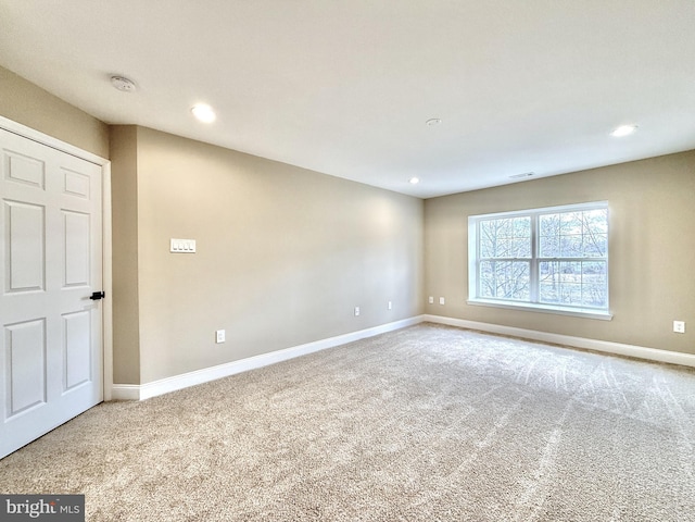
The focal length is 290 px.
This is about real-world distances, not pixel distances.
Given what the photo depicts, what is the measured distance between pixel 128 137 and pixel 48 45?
3.08 feet

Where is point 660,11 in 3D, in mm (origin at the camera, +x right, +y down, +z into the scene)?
(1458, -1160, 1348)

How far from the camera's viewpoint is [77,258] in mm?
2201

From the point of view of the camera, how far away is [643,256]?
3402 millimetres

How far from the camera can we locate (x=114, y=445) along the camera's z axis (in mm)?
1837

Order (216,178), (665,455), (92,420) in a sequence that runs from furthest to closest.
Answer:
1. (216,178)
2. (92,420)
3. (665,455)

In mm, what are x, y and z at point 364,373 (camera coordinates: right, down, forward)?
(174, 1161, 2990)

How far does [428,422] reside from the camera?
2082 mm

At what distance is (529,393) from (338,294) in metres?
2.38

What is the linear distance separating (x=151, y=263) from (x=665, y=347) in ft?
17.9

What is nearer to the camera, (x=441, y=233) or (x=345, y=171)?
(x=345, y=171)

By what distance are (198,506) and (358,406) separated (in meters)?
1.24

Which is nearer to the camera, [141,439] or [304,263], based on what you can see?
[141,439]

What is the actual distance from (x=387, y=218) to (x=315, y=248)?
1555 mm

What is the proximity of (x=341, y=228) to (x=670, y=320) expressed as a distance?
13.0 feet

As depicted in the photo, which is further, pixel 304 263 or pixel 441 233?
pixel 441 233

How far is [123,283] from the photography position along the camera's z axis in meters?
2.45

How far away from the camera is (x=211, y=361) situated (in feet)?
9.37

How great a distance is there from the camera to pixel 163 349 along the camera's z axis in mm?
2580

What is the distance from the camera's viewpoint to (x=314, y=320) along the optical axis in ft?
12.3

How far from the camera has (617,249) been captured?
3578 millimetres

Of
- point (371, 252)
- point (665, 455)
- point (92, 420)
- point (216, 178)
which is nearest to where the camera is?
point (665, 455)

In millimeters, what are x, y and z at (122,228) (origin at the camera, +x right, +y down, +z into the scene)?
(-1909, -271, 2453)
